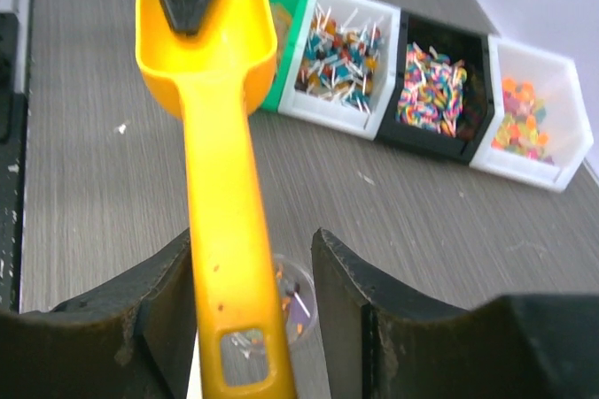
depth of the scoop @ (208, 80)
Measure in inches. Tell me briefly. Close to 5.5 inches.
depth of the black bin @ (456, 42)
Measure in inches. Tell me briefly. Close to 20.0 inches.
Does the black bin @ (456, 42) fit in 3.2 inches of space side to side? Yes or no? no
What distance separates the black bin @ (456, 42) from the scoop @ (208, 80)? Measure in inches. Tell me briefly. About 19.2 inches apart.
